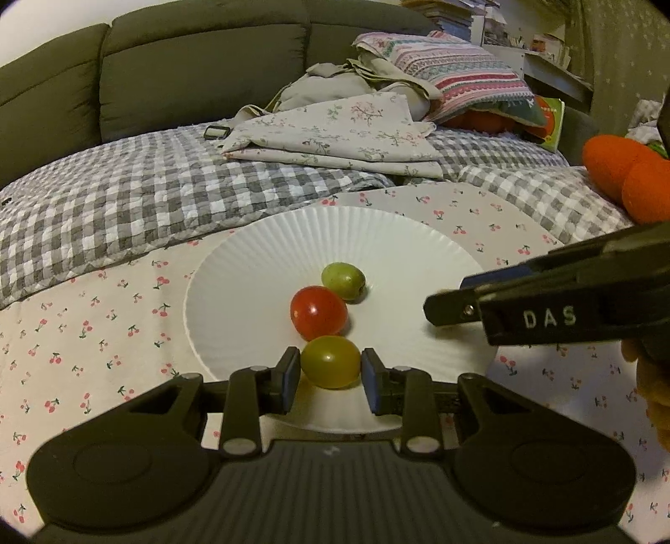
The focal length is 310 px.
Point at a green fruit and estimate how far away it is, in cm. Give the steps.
Location: (343, 278)
Opposite edges: (325, 266), (362, 292)
Span in pixels = sqrt((362 - 325)^2 + (292 - 266)^2) = 45 px
Real span: about 3.4 cm
Distance from the camera = focal length * real span / span in pixels = 310 * 3.4 / 45 = 23.4 cm
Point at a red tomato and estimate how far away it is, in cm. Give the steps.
Location: (319, 312)
Opposite edges: (291, 317), (345, 305)
Span in pixels = sqrt((345 - 291)^2 + (317 - 305)^2) = 55 px
Real span: about 3.7 cm
Distance from the camera = focal length * real span / span in pixels = 310 * 3.7 / 55 = 20.9 cm
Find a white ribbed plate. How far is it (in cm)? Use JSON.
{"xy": [240, 293], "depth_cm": 21.9}
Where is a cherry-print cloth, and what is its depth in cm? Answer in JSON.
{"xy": [99, 339], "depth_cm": 20.4}
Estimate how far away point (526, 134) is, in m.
0.619
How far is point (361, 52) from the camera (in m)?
0.620
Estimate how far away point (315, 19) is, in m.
0.675
